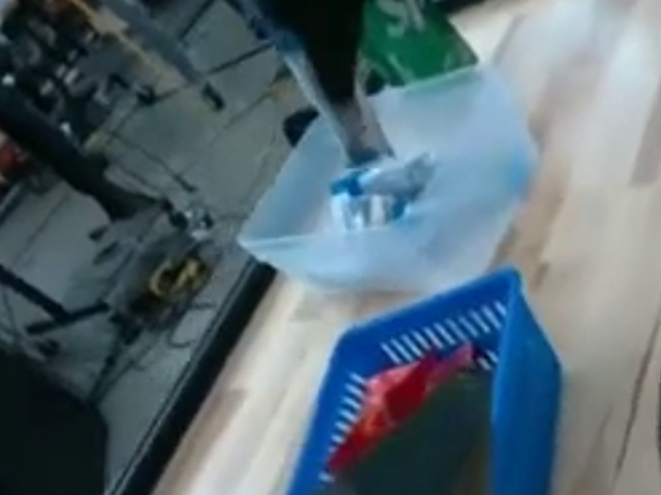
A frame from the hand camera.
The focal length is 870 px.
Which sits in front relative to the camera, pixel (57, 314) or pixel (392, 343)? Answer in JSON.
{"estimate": "pixel (392, 343)"}

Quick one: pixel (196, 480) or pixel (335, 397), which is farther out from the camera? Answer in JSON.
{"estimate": "pixel (196, 480)"}

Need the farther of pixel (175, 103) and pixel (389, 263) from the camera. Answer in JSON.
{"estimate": "pixel (175, 103)"}

